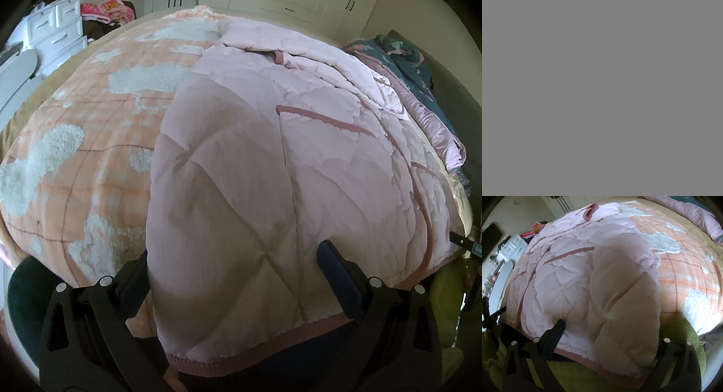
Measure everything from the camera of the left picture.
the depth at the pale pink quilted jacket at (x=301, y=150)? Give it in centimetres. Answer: ~13.3 cm
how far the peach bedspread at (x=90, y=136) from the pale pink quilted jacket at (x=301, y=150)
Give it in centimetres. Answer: ~19.0 cm
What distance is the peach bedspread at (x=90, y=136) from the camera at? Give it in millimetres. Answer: ~127 mm
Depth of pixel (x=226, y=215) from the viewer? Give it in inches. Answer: ~3.7 in
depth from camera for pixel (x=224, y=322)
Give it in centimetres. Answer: ~7.4 cm
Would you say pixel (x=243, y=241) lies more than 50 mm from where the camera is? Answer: yes
